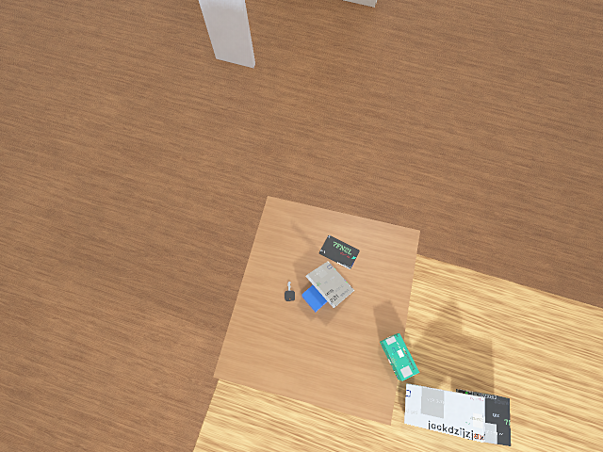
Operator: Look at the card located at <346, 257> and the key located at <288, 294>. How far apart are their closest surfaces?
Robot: 98 mm.
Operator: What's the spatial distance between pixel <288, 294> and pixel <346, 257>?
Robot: 164 mm.
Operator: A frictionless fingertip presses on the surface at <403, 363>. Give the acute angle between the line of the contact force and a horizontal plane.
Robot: 90°.
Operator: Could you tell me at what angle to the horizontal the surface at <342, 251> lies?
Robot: 0°.
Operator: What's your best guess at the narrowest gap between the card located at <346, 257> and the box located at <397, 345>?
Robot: 175 mm.
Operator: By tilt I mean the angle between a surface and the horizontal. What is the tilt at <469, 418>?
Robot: 32°.
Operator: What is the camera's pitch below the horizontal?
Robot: 71°.
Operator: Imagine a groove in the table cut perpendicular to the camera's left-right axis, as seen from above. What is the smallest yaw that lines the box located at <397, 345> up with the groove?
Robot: 23°.
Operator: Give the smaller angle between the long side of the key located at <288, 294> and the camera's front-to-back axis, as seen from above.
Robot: 1°.
